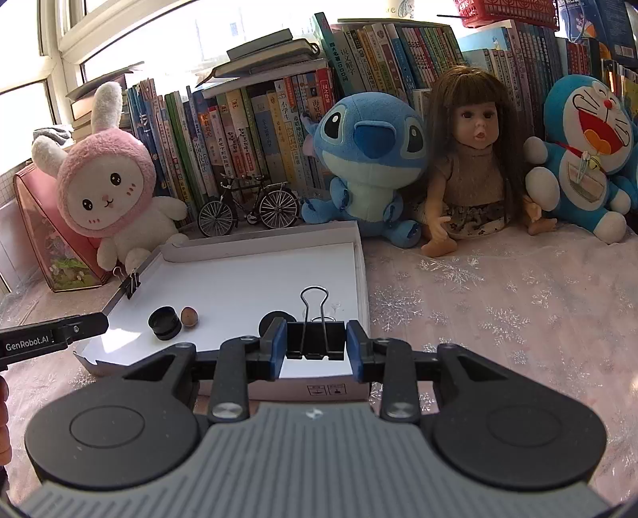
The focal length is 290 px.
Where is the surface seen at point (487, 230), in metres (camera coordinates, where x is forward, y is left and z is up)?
(0.345, -0.227, 0.031)

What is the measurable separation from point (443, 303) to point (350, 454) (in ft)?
0.832

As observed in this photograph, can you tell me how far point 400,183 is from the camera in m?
0.351

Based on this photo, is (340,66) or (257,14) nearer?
(340,66)

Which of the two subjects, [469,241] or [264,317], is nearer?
[264,317]

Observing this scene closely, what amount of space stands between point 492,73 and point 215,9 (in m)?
0.611

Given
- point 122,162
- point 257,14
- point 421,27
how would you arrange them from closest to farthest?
point 122,162
point 421,27
point 257,14

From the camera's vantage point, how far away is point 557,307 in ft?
0.722

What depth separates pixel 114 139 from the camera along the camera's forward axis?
317 mm

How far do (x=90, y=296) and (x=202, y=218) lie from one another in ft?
0.784

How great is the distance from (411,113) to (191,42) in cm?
58.2

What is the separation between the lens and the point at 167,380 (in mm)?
65

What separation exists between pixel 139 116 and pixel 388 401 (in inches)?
20.97

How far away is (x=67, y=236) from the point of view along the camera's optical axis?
35.9 centimetres

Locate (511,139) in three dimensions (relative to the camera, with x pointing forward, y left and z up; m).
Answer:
(0.304, -0.256, 0.148)

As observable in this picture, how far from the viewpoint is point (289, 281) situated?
33.7 cm

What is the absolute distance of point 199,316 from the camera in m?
0.308

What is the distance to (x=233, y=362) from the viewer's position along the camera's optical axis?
80mm

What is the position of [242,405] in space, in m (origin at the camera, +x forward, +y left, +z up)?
(0.059, 0.016, -0.034)

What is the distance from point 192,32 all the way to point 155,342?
27.06 inches

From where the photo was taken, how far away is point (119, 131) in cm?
33.0

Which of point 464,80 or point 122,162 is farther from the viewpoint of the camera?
point 122,162

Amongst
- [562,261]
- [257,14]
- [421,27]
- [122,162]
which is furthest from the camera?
[257,14]
